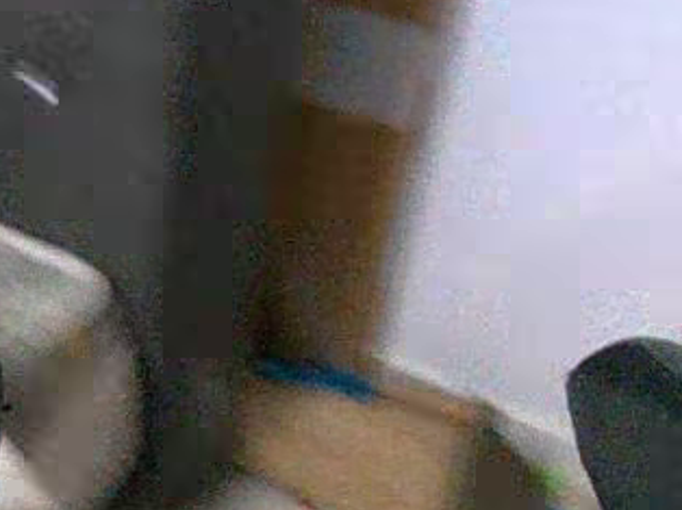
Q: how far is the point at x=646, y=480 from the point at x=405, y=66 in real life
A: Around 912 mm.
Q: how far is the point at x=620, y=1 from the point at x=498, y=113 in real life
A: Around 158 mm.
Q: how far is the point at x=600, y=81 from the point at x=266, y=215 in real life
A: Around 365 mm.
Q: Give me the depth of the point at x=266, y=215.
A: Around 879 mm.
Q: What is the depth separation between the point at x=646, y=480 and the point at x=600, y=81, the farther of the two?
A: Around 853 mm.
